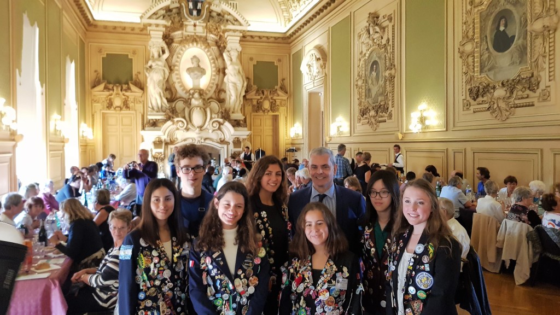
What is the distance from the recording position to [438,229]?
79.4 inches

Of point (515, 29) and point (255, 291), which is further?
point (515, 29)

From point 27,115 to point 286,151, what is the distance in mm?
9782

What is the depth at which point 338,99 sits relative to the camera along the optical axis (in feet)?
43.0

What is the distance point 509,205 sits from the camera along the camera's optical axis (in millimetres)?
5910

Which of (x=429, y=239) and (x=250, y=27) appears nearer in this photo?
(x=429, y=239)

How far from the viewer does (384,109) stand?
10.6 m

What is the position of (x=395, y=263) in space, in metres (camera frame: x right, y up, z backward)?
(0.65, -0.60, -2.14)

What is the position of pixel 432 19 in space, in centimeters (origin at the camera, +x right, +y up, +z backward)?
(353, 320, -878)

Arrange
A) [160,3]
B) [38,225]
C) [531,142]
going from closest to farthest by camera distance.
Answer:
[38,225]
[531,142]
[160,3]

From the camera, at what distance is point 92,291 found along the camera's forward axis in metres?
3.25

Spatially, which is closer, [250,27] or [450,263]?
[450,263]

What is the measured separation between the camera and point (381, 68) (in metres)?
10.6

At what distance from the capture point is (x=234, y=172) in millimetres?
9203

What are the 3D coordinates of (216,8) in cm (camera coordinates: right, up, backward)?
(-263, 621, -1578)

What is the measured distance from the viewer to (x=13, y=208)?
14.6 feet

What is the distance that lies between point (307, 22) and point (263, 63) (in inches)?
118

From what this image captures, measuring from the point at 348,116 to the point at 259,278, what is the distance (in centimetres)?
1066

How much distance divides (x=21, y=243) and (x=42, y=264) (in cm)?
279

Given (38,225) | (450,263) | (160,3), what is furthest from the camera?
(160,3)

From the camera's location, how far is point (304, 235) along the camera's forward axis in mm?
2322

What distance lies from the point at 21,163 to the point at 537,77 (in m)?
10.7

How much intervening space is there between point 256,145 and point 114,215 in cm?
1420
